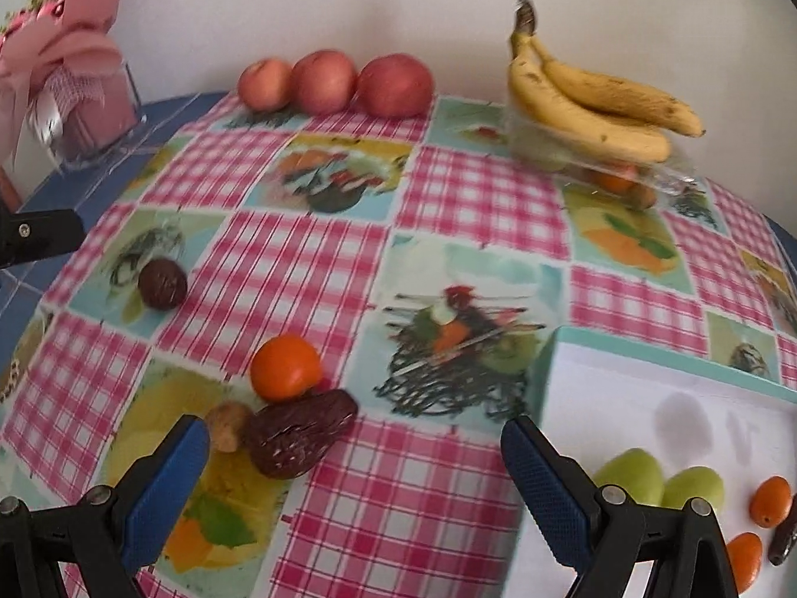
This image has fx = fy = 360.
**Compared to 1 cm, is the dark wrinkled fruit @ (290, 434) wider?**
Yes

